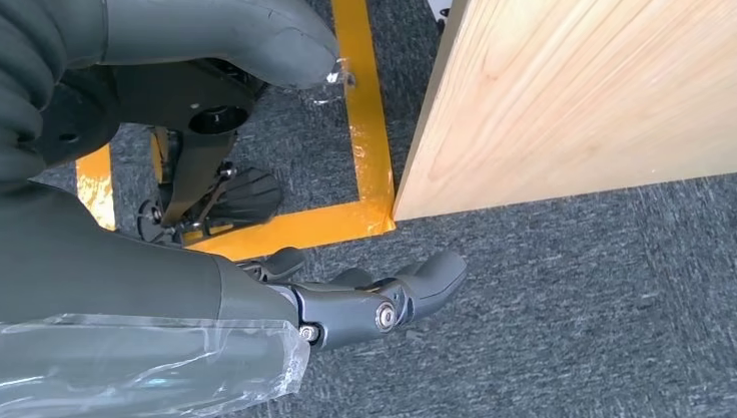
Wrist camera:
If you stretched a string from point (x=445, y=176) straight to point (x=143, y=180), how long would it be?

The vector from point (x=445, y=176) to point (x=143, y=180) has a length of 53.1 cm.

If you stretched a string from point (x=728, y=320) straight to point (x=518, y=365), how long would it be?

The vector from point (x=728, y=320) to point (x=518, y=365) has a length of 33.1 cm.

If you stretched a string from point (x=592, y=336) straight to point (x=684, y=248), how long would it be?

The vector from point (x=592, y=336) to point (x=684, y=248) has a length of 20.8 cm.

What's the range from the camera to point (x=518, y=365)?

Point (x=518, y=365) is at a depth of 66.9 cm.

